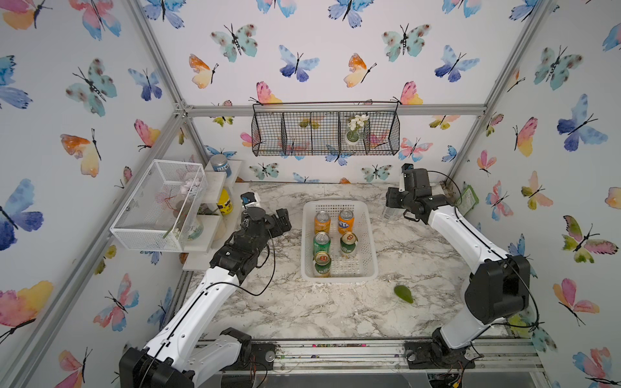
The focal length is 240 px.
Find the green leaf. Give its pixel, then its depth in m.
(402, 290), 0.878 m
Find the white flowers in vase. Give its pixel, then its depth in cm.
(352, 136), 97.4 cm
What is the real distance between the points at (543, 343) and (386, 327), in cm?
46.0
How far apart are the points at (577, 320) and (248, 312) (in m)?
0.94
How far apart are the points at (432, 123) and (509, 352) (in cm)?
86.0
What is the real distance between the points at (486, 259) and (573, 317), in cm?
42.0
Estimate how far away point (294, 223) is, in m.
1.08
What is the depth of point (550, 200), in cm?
70.8
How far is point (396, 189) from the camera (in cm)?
79.7
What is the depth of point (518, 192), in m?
0.81
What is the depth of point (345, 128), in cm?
90.0
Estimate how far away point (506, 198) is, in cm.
88.8
